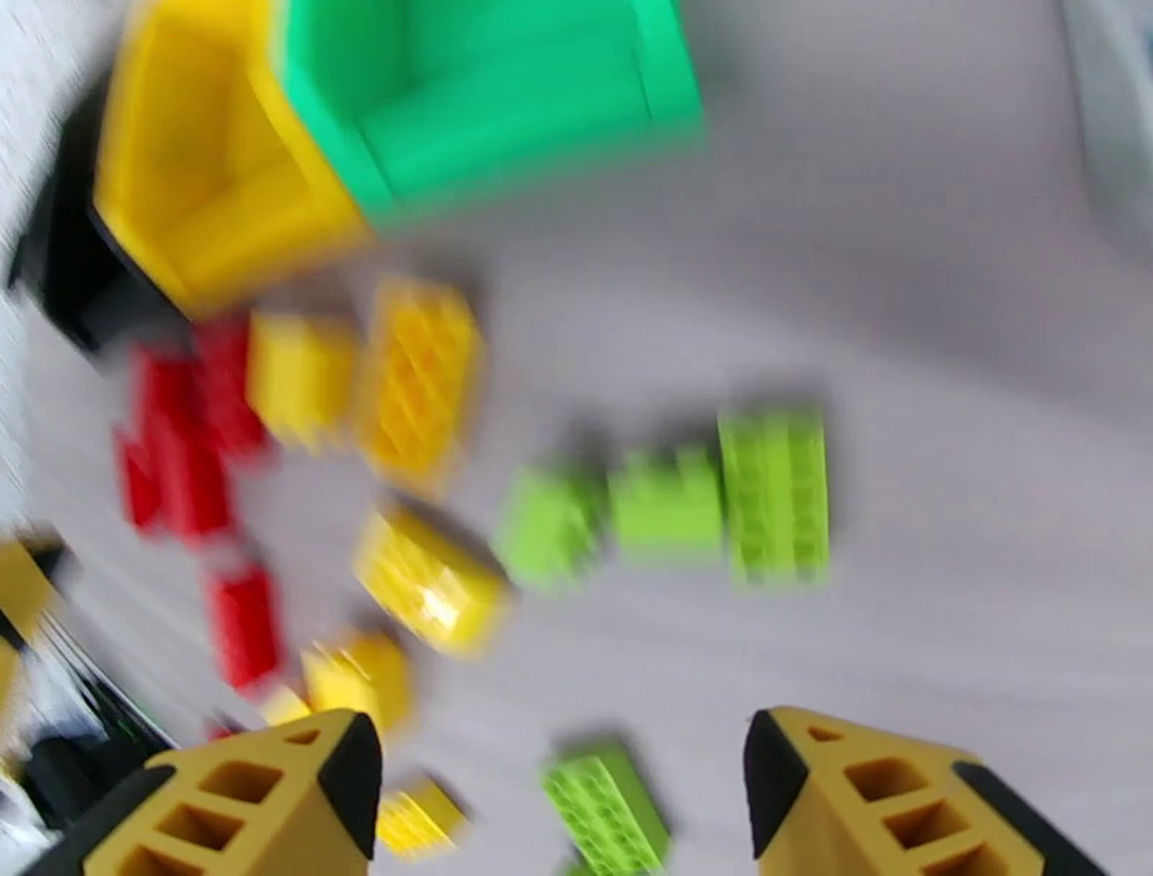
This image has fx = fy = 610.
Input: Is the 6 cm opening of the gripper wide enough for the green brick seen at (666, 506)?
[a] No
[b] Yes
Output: b
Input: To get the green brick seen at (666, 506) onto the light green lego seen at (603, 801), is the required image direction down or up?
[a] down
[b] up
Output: a
